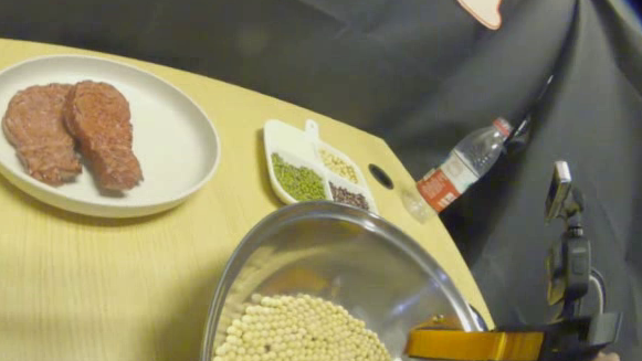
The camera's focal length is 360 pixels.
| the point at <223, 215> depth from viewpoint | 28.6 cm |
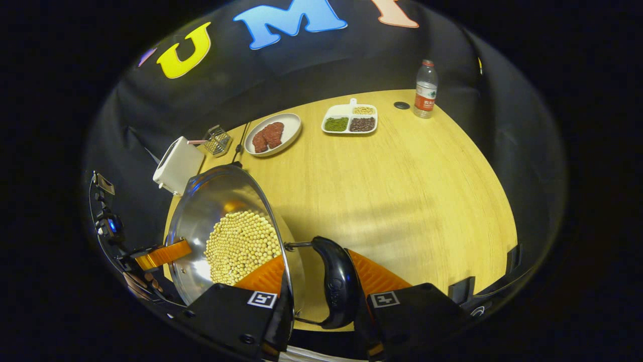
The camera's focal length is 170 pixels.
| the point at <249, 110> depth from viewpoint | 57.8 cm |
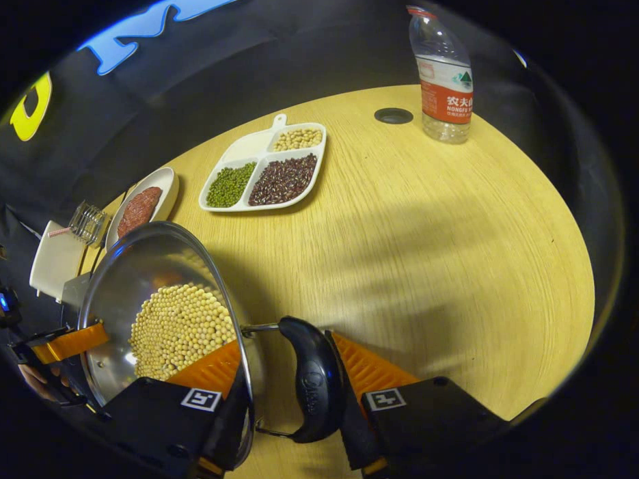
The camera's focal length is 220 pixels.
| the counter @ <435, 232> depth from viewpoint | 16.1 cm |
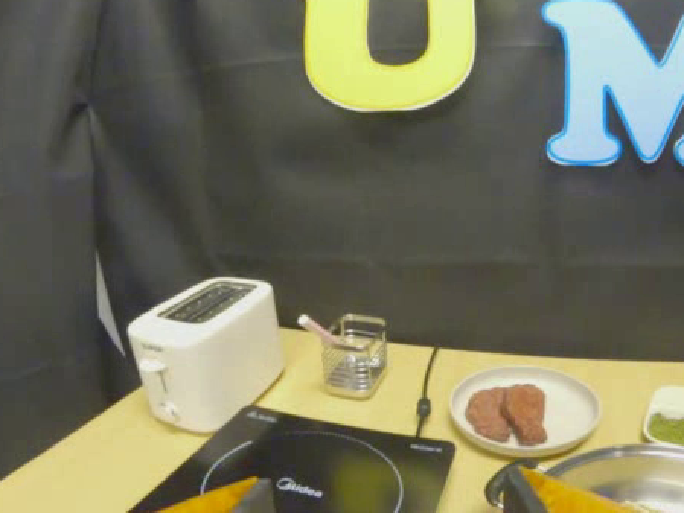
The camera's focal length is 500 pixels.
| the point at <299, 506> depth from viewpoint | 42.8 cm |
